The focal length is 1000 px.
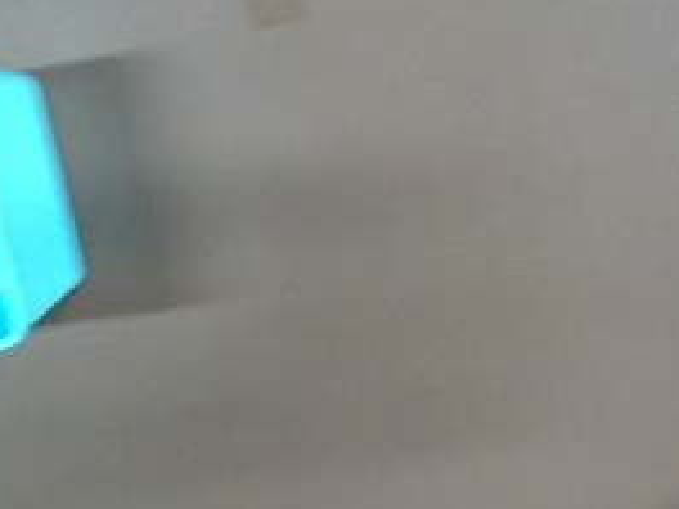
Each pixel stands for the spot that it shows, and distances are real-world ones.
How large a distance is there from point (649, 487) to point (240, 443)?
0.602 ft

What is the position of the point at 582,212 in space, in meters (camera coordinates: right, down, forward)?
(0.100, -0.017, 0.403)

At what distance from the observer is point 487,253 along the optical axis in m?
0.41

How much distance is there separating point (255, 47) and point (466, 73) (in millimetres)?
87

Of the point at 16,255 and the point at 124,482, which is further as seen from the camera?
the point at 124,482

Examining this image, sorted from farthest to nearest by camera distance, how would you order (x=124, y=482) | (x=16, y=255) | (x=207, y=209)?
(x=124, y=482)
(x=207, y=209)
(x=16, y=255)

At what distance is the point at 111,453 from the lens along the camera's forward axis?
470 mm

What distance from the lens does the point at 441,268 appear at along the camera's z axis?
42.0cm

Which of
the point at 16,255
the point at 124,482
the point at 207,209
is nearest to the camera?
the point at 16,255

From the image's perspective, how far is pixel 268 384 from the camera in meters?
0.45

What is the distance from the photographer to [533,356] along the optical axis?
0.42 m

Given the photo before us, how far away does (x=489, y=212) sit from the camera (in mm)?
411

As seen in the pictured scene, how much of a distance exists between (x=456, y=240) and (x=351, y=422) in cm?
9.6

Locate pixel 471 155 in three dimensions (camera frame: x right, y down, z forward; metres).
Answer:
(0.055, -0.040, 0.407)

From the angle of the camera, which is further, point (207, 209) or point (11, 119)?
point (207, 209)

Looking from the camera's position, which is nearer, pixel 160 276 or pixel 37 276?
pixel 37 276

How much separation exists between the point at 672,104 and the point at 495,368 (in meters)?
0.13

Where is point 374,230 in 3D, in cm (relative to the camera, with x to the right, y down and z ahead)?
(1.5, -1.0, 42.3)

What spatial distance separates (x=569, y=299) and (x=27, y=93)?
0.790 ft

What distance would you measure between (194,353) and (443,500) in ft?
0.42

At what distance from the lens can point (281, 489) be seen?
0.46m

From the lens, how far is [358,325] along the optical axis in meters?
0.43

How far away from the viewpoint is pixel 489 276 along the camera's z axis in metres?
0.42
